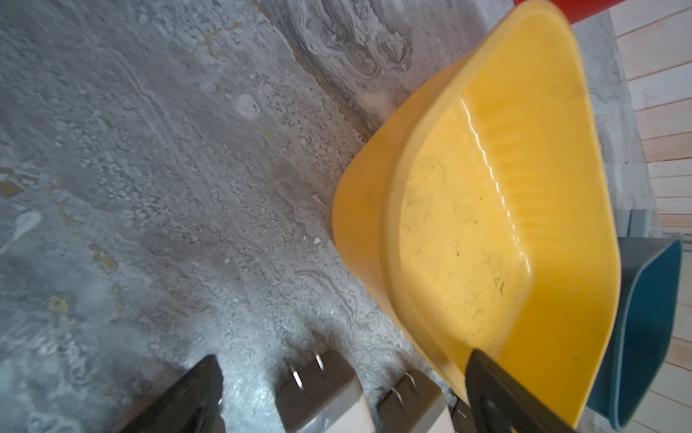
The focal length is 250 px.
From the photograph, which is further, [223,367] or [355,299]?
[355,299]

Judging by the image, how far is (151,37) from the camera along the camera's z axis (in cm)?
9.6

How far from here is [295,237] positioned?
130 millimetres

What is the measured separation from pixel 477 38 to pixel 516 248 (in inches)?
6.72

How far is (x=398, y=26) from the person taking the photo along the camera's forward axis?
0.507ft

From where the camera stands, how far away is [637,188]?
43.3 centimetres

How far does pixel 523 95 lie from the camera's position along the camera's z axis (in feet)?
0.538

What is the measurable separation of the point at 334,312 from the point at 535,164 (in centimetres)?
17.9

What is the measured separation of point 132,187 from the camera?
96mm

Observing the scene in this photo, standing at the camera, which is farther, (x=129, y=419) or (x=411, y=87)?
(x=411, y=87)

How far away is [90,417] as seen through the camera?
9.4cm

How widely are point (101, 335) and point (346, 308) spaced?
0.110 metres

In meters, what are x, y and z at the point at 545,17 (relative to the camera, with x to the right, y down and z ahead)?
(0.092, -0.086, 0.118)

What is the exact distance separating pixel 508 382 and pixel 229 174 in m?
0.126

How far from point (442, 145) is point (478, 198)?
2.19 inches

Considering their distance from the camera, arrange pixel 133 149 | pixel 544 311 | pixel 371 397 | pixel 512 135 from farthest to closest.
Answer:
pixel 544 311 > pixel 512 135 > pixel 371 397 > pixel 133 149

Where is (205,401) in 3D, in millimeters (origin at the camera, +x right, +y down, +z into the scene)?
(-47, 58, 82)

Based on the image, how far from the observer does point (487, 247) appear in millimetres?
211

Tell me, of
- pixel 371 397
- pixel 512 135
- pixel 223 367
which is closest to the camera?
pixel 223 367

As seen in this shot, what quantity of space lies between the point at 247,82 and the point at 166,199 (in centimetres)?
5.9

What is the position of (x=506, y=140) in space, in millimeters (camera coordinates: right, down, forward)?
(120, -53, 191)

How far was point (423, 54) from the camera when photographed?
0.167 metres

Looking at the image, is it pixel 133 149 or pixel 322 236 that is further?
pixel 322 236
